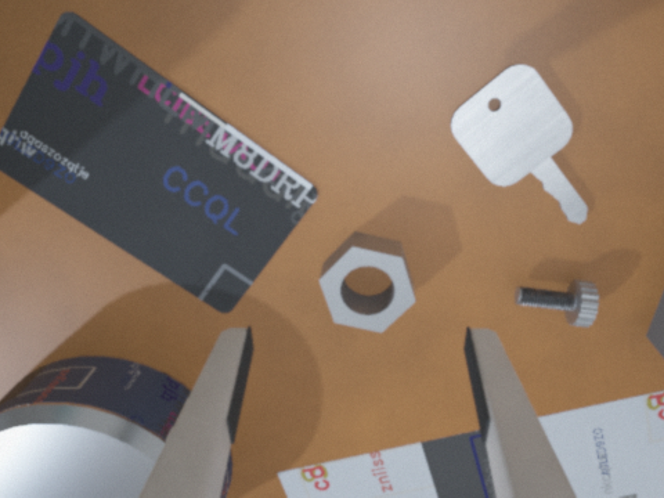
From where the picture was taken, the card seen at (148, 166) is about 7 inches away.
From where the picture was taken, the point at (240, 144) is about 7 inches away.
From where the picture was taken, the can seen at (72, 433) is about 7 inches away.
